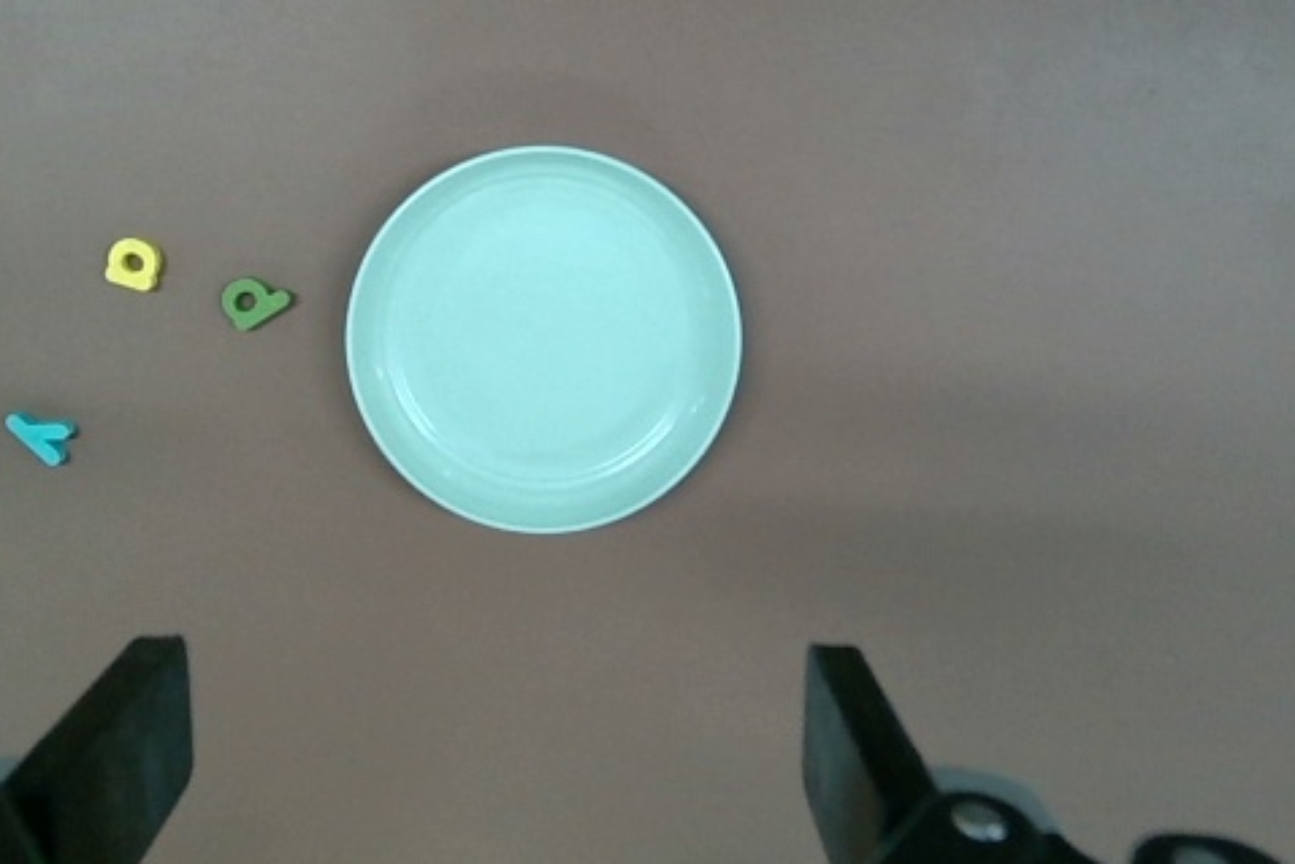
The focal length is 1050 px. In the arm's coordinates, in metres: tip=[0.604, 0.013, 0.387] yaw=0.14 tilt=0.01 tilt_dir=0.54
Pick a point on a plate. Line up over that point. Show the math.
Plate: pixel (543, 315)
Going straight down, the gripper lands at: (541, 317)
Error right in the picture ≈ 0.001 m
Error up in the picture ≈ 0.001 m
Picture right, in the arm's axes = (cos(yaw), sin(yaw)) = (cos(0.14), sin(0.14)) = (0.990, 0.140)
Picture up, in the arm's axes = (-sin(yaw), cos(yaw)) = (-0.140, 0.990)
Move = error right × picture right + error up × picture up = 0.001 × (0.990, 0.140) + 0.001 × (-0.140, 0.990) = (0.001, 0.001) m
New position = tip + move = (0.604, 0.013) + (0.001, 0.001) = (0.605, 0.014) m
Distance to move = √(0.001² + 0.001²) = 0.001 m
Lined up already (within 0.02 m)? 0.001 < 0.02, so yes
